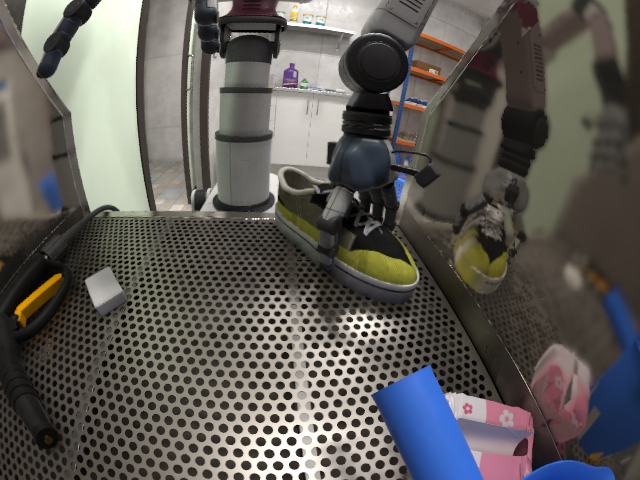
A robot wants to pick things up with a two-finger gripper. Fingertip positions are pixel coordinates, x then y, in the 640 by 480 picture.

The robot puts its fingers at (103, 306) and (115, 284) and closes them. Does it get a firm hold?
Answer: No

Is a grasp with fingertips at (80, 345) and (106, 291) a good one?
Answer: No

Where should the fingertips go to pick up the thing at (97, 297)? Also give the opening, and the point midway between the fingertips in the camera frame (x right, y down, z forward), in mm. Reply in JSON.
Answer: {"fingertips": [[87, 305], [126, 281]], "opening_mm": 66, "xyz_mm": [-274, 69, 232]}

